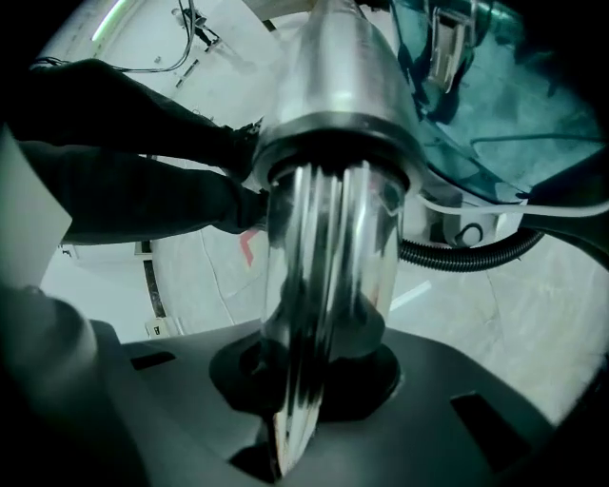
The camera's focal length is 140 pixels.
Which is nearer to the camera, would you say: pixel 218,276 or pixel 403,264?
pixel 403,264
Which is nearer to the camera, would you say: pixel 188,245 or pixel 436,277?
pixel 436,277
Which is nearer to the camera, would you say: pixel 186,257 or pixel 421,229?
pixel 421,229
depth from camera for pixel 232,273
0.463 m
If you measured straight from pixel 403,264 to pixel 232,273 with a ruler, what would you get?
0.499 m
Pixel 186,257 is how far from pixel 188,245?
0.076 m
